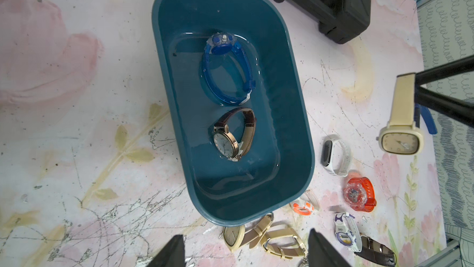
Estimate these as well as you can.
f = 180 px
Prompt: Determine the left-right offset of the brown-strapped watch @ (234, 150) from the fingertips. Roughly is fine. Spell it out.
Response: Sixteen millimetres to the left.

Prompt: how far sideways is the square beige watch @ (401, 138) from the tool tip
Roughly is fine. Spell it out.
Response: One hundred forty-five millimetres to the right.

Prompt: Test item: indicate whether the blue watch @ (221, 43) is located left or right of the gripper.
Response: Left.

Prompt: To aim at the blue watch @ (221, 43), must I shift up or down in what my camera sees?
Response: Up.

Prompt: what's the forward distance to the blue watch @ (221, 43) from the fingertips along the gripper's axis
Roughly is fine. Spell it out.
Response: One hundred ninety-four millimetres.

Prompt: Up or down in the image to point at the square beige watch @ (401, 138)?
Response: Up.

